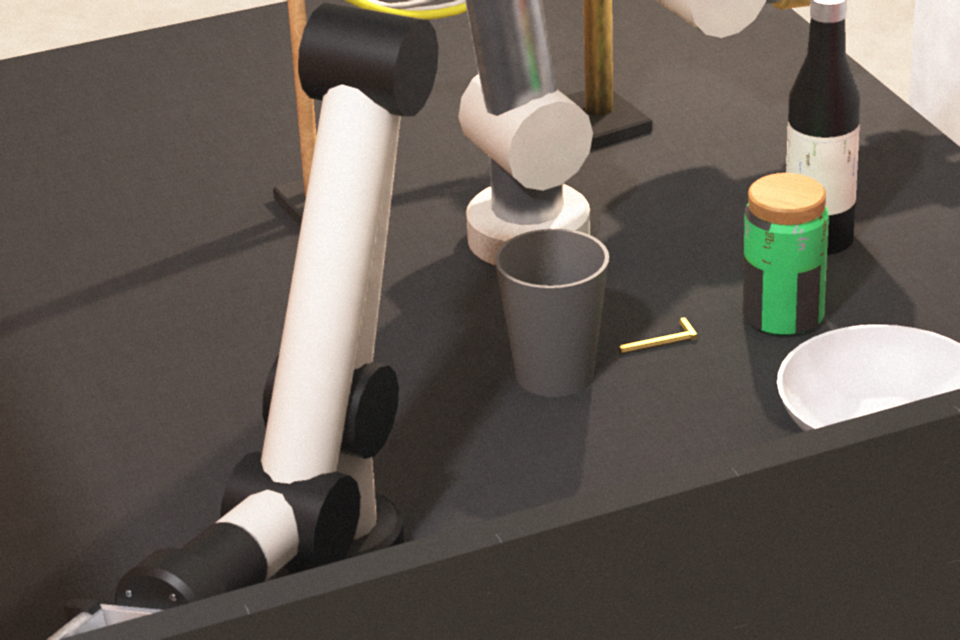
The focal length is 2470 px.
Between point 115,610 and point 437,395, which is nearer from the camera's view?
point 115,610

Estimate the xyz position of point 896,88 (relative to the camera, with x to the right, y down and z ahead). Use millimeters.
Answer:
(651, -362, 3852)

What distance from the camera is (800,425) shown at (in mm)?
1855

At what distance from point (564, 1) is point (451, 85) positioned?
0.704 ft

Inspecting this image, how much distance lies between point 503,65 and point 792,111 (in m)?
0.249

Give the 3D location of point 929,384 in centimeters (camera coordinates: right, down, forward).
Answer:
(35.2, 5.1, 193.1)

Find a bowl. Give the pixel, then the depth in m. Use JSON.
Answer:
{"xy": [865, 372], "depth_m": 1.947}

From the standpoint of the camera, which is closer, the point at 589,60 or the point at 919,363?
the point at 919,363

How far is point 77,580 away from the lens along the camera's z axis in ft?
5.859

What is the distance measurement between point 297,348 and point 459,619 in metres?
0.464

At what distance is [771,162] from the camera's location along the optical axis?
89.10 inches

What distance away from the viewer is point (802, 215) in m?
1.955

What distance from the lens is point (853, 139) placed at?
2.074m

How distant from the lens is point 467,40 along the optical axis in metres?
2.498

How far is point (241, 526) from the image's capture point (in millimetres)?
1611

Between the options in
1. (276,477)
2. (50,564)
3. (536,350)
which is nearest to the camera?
(276,477)

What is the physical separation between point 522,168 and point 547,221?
0.075 meters

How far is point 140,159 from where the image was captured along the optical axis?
2314mm

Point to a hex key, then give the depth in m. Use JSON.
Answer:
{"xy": [662, 340], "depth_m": 2.011}
